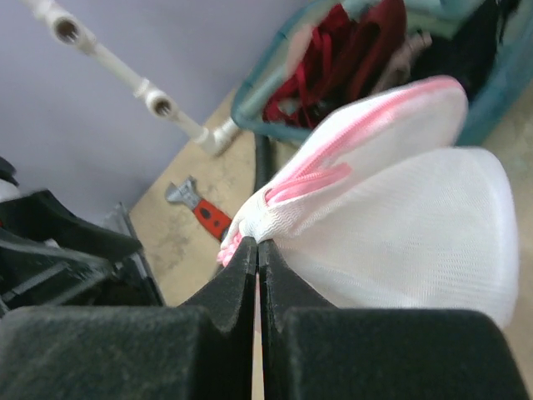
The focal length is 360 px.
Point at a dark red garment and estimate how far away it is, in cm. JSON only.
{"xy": [351, 47], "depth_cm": 36.2}
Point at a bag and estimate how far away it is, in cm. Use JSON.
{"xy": [383, 212], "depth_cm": 14.9}
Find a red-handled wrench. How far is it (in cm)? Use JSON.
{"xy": [180, 195], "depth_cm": 63.5}
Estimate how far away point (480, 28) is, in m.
0.334
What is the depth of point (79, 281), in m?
0.276
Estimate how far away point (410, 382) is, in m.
0.030
